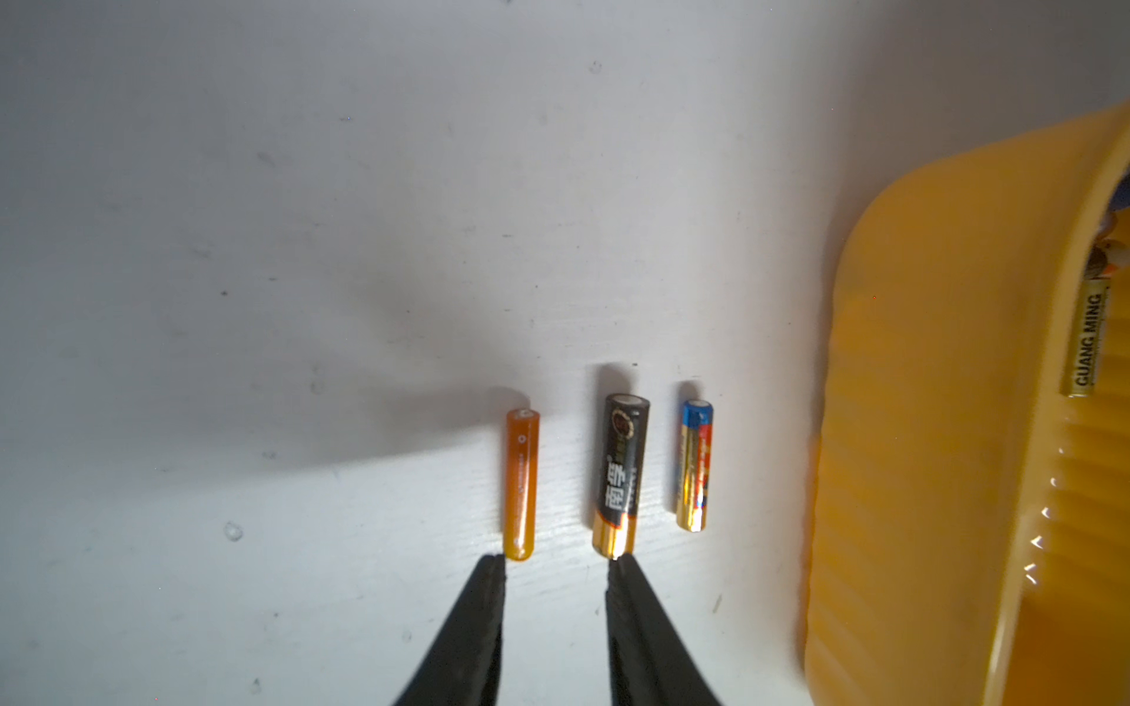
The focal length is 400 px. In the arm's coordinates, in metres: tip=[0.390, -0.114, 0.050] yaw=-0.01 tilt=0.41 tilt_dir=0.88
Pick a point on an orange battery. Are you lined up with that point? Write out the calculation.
Orange battery: at (524, 420)
Spot straight below the gripper: (535, 505)
Gap right in the picture: about -0.003 m
Gap up in the picture: about 0.027 m
Picture right, in the arm's axes = (cos(yaw), sin(yaw)) = (cos(-0.01), sin(-0.01)) = (1.000, -0.010)
Picture up, in the arm's axes = (-sin(yaw), cos(yaw)) = (0.010, 1.000)
Move = gap right * picture right + gap up * picture up = -0.003 * (1.000, -0.010) + 0.027 * (0.010, 1.000) = (-0.003, 0.027) m
Target = tip + move = (0.390, -0.114) + (-0.003, 0.027) = (0.387, -0.087) m
Length of the move = sqrt((-0.003)^2 + 0.027^2) = 0.027 m
Lined up (within 0.02 m)? 0.027 >= 0.02, so no
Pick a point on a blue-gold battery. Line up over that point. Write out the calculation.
Blue-gold battery: at (696, 410)
Spot straight below the gripper: (535, 505)
Gap right in the picture: about 0.054 m
Gap up in the picture: about 0.025 m
Picture right, in the arm's axes = (cos(yaw), sin(yaw)) = (cos(-0.01), sin(-0.01)) = (1.000, -0.010)
Picture up, in the arm's axes = (-sin(yaw), cos(yaw)) = (0.010, 1.000)
Move = gap right * picture right + gap up * picture up = 0.054 * (1.000, -0.010) + 0.025 * (0.010, 1.000) = (0.054, 0.024) m
Target = tip + move = (0.390, -0.114) + (0.054, 0.024) = (0.444, -0.090) m
Length of the move = sqrt(0.054^2 + 0.024^2) = 0.059 m
Lined up before moving (within 0.02 m)? 0.059 >= 0.02, so no
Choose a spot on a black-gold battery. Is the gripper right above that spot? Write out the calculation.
Black-gold battery: at (625, 408)
Spot straight below the gripper: (535, 505)
Gap right in the picture: about 0.027 m
Gap up in the picture: about 0.029 m
Picture right, in the arm's axes = (cos(yaw), sin(yaw)) = (cos(-0.01), sin(-0.01)) = (1.000, -0.010)
Picture up, in the arm's axes = (-sin(yaw), cos(yaw)) = (0.010, 1.000)
Move = gap right * picture right + gap up * picture up = 0.027 * (1.000, -0.010) + 0.029 * (0.010, 1.000) = (0.027, 0.029) m
Target = tip + move = (0.390, -0.114) + (0.027, 0.029) = (0.417, -0.085) m
Length of the move = sqrt(0.027^2 + 0.029^2) = 0.040 m
Lined up (within 0.02 m)? 0.040 >= 0.02, so no
